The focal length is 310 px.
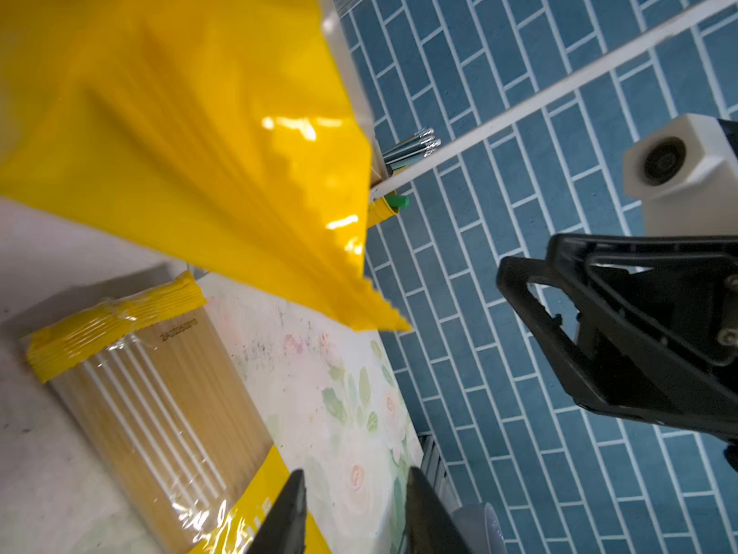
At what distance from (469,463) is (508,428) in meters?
0.103

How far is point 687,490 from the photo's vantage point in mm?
463

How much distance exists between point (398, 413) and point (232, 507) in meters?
0.347

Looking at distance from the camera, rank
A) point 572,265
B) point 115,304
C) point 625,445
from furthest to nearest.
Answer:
point 625,445 > point 115,304 > point 572,265

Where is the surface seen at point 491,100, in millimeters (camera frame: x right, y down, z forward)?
(188, -252, 515)

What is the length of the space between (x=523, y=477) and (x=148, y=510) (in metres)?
0.600

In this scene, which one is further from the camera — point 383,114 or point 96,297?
point 383,114

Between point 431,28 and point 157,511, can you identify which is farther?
point 431,28

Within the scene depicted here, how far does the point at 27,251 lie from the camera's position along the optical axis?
0.503ft

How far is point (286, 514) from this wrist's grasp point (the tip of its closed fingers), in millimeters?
25

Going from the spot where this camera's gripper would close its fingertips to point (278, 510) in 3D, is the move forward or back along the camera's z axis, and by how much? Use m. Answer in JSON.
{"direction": "back", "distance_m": 0.018}

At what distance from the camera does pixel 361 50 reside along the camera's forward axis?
57.5 cm

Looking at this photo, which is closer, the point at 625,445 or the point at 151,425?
the point at 151,425

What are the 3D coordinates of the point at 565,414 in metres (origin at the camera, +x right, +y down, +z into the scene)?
(0.324, 0.215, 0.515)

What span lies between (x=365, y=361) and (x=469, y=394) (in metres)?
0.240

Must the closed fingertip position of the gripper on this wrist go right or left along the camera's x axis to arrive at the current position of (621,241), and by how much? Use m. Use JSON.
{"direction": "right", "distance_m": 0.100}

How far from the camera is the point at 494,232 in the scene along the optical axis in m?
0.529

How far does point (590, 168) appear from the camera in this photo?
18.83 inches

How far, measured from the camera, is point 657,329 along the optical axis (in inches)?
4.06

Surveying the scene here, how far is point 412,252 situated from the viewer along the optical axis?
0.576m

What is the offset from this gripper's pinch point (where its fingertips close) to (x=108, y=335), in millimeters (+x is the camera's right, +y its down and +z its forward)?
(-125, -31, 58)

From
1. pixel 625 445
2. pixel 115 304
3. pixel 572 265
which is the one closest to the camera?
pixel 572 265

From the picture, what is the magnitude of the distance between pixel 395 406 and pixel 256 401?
0.305m

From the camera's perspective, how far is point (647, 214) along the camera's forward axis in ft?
0.581

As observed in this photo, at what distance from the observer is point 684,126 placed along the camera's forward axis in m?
0.163

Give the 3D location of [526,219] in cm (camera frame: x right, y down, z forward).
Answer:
(24.7, -8.0, 51.2)

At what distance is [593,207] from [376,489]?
1.564 ft
